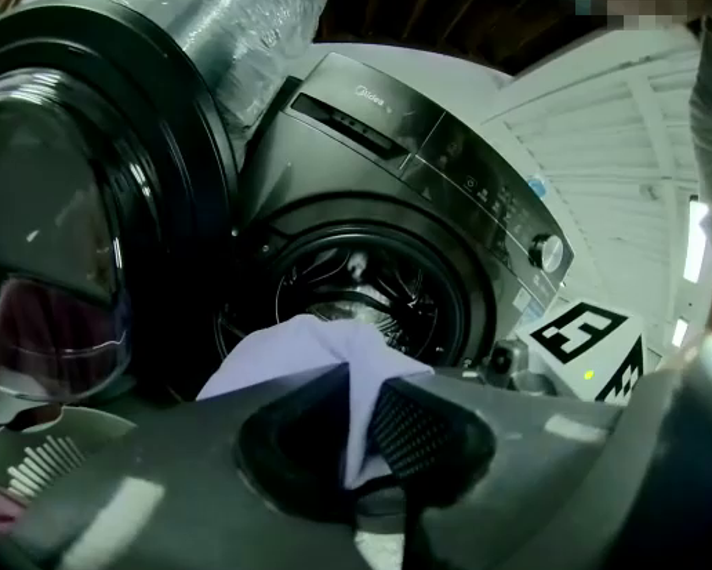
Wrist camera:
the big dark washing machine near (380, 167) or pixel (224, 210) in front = pixel (224, 210)
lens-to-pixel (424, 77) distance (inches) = 40.7
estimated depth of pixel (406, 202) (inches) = 10.2
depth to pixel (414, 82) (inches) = 41.3
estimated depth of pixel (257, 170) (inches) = 10.0
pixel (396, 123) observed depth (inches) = 9.0
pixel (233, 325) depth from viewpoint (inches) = 13.3
